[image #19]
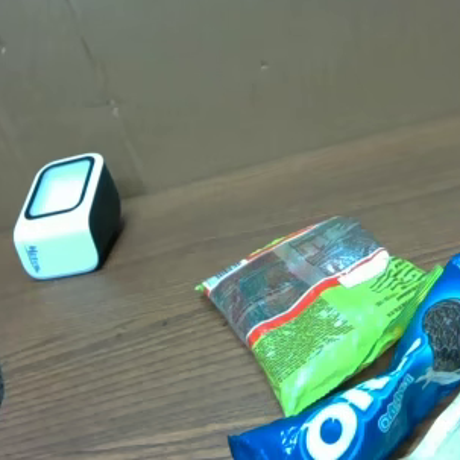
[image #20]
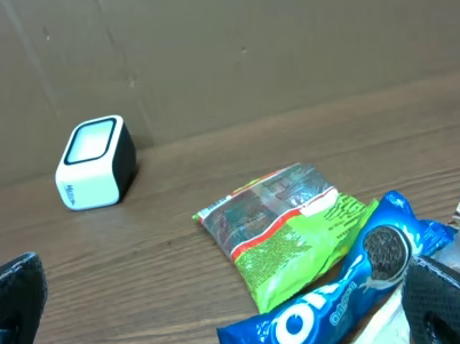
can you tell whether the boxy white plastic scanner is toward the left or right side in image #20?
left

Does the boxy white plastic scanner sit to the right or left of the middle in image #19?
left

